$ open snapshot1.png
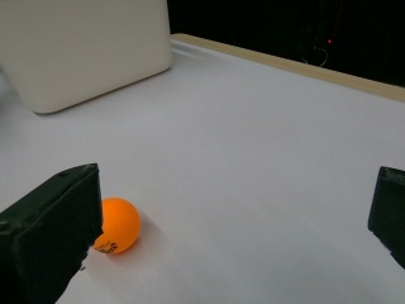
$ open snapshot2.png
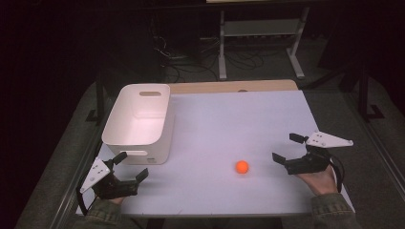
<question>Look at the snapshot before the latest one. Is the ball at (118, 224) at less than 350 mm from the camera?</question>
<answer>yep</answer>
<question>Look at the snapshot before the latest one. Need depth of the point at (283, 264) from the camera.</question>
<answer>about 188 mm</answer>
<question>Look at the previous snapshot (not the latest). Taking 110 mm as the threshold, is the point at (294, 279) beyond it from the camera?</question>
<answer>yep</answer>
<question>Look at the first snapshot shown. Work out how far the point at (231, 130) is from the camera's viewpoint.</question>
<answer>about 321 mm</answer>
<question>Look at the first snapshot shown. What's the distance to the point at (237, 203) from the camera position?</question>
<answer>about 234 mm</answer>
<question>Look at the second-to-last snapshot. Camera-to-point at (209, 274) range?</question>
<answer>about 187 mm</answer>
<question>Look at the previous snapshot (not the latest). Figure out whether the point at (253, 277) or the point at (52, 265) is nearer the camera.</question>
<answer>the point at (52, 265)</answer>
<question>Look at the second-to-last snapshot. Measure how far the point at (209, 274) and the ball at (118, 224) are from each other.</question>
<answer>about 71 mm</answer>
